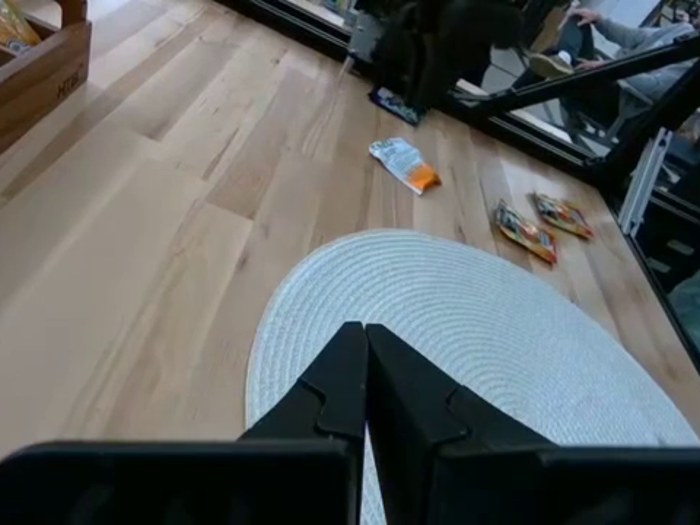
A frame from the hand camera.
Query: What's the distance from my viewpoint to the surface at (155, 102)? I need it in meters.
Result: 0.389 m
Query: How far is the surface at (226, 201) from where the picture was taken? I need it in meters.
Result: 0.342 m
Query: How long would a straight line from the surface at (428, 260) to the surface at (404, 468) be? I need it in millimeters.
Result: 332 mm
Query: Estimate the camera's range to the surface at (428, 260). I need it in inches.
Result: 15.7 in
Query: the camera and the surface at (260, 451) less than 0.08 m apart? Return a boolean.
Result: true
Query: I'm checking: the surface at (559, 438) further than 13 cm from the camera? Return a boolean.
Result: true
